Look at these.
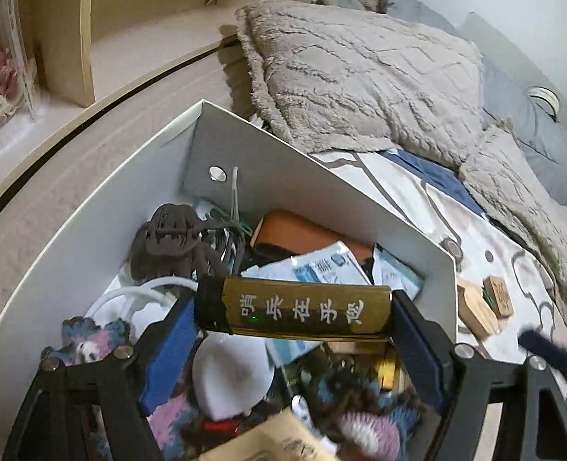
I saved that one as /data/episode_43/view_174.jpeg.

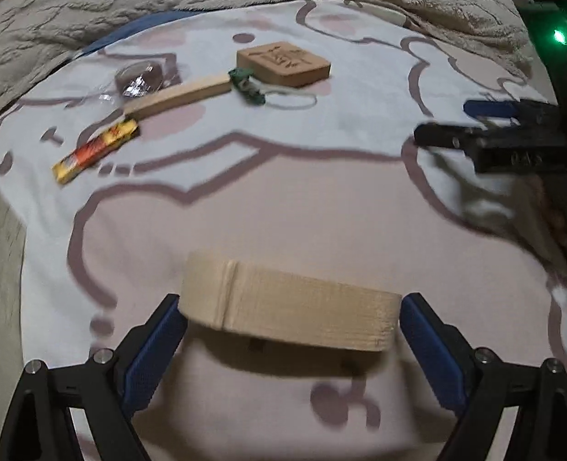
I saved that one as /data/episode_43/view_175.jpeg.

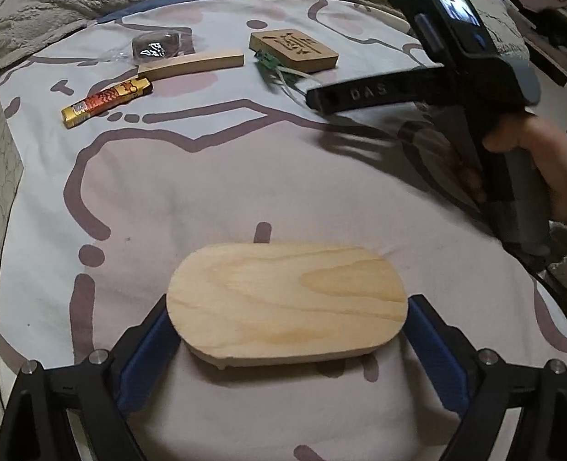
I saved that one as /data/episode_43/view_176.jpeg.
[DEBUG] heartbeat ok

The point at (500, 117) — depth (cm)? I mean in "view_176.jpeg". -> Approx. 10.4 cm
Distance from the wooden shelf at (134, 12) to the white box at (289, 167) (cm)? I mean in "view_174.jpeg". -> Approx. 64.2 cm
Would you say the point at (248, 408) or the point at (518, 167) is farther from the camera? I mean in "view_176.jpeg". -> The point at (518, 167)
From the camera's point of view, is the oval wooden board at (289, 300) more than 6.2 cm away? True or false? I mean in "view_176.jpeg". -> True
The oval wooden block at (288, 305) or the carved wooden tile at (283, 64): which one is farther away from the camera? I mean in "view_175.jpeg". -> The carved wooden tile
